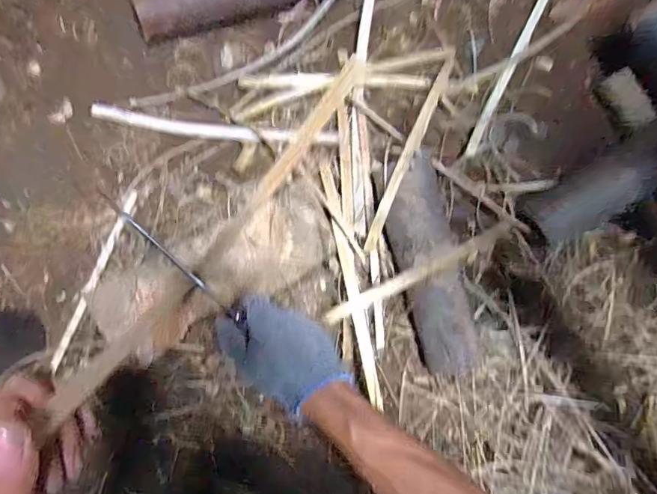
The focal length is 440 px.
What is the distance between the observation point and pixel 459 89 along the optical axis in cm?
63.1

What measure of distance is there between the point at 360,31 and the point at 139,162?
13.53 inches

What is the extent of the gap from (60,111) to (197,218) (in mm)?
228

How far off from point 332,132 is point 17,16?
43.5 centimetres

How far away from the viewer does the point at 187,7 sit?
57.3 centimetres

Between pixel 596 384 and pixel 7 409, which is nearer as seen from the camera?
pixel 7 409

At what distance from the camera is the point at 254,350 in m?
0.445

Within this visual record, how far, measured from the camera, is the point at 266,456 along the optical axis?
1.720 ft

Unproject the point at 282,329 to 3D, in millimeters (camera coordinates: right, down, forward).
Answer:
(-48, 86, 446)

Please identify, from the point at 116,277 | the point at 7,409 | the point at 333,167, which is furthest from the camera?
the point at 333,167

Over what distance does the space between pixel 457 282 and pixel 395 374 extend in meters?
0.146

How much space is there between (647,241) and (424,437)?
408mm

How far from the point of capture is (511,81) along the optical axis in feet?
2.152

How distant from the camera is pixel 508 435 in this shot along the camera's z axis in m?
0.596

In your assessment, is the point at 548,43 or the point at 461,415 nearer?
the point at 461,415

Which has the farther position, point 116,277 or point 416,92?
point 416,92

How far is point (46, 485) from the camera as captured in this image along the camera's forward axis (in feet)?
0.623

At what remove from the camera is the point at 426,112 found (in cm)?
56.2

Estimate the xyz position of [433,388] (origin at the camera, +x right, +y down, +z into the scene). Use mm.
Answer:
(139, 192, 597)

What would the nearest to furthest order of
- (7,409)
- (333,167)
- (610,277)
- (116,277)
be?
(7,409)
(116,277)
(333,167)
(610,277)

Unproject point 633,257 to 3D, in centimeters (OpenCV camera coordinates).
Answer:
(42.1, 1.5, 65.0)

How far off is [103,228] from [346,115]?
0.347 m

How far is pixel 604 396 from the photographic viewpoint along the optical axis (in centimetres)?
60.8
